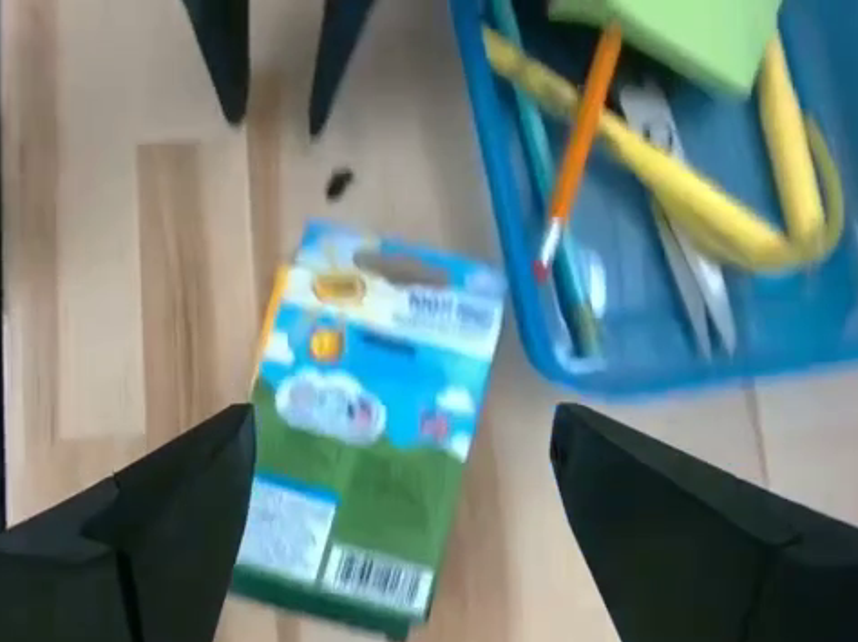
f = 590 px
The estimated width of the box at (384, 319) is 6.7 cm.
From where the picture was taken, the box at (384, 319) is about 18.7 cm away.
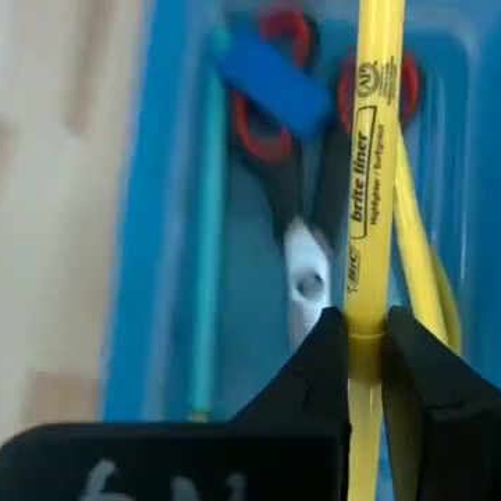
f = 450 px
The estimated width of the blue eraser at (258, 70) is 2.2 cm.
From where the picture was taken, the scissors at (267, 146) is about 17.8 cm away.
